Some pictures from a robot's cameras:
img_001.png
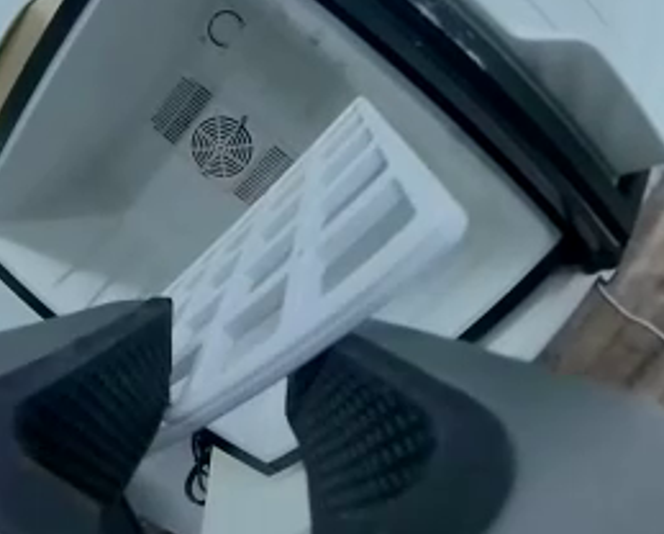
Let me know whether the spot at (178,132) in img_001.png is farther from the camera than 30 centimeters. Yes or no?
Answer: yes
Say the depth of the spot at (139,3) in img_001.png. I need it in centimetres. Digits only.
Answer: 23.1
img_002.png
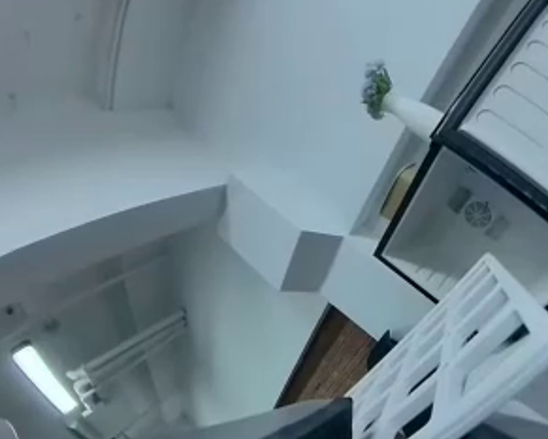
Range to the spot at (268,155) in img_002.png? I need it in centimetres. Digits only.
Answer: 147.8
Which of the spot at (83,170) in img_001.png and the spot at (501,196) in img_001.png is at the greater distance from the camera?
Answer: spot at (83,170) in img_001.png
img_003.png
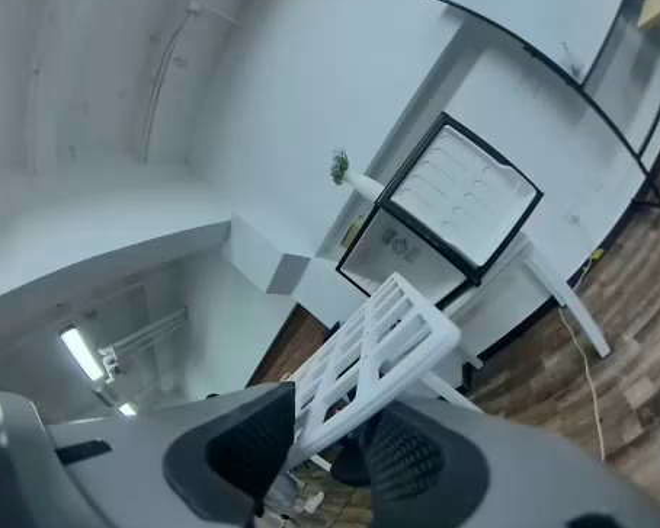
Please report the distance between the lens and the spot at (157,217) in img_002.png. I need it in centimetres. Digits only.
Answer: 132.6
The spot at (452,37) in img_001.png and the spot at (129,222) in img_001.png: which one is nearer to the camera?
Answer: spot at (452,37) in img_001.png
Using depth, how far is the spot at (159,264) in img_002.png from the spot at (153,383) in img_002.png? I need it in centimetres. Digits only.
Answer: 198.6
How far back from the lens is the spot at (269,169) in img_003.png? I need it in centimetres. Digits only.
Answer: 143.0
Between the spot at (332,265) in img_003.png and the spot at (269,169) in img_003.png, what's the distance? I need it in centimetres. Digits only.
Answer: 79.2
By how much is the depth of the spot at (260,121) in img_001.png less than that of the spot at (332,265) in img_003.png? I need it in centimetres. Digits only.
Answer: 106.9
